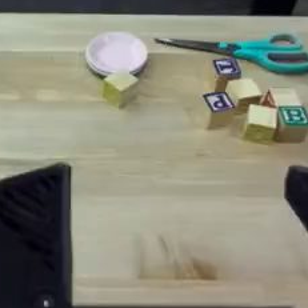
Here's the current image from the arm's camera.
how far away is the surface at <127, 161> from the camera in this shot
54.3 centimetres.
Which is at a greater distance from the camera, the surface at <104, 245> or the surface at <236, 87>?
I'd go with the surface at <236, 87>.
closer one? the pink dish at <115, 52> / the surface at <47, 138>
That would be the surface at <47, 138>.
